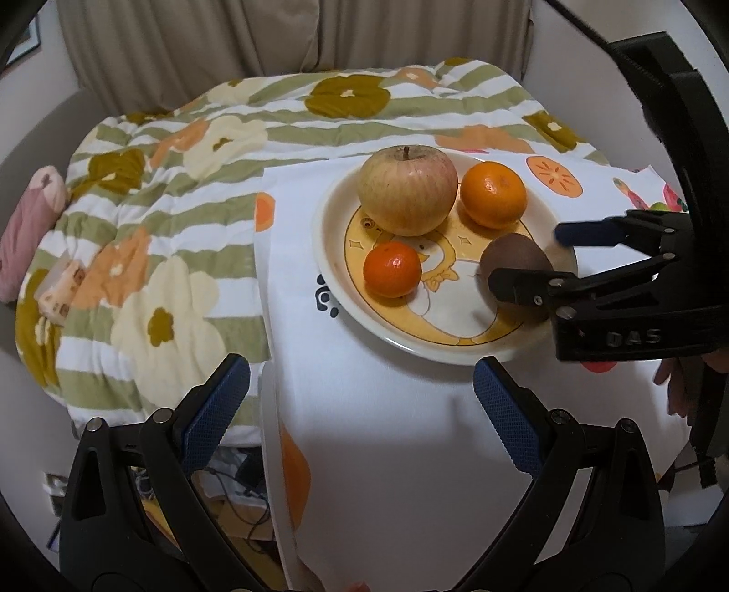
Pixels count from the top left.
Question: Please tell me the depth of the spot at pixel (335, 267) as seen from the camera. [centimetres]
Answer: about 18.0 cm

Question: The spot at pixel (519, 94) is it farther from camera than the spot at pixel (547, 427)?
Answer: yes

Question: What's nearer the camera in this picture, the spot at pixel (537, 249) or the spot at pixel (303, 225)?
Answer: the spot at pixel (537, 249)

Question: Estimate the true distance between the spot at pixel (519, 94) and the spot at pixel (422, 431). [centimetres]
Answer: about 113.3 cm

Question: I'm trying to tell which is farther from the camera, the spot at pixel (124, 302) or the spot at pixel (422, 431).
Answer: the spot at pixel (124, 302)

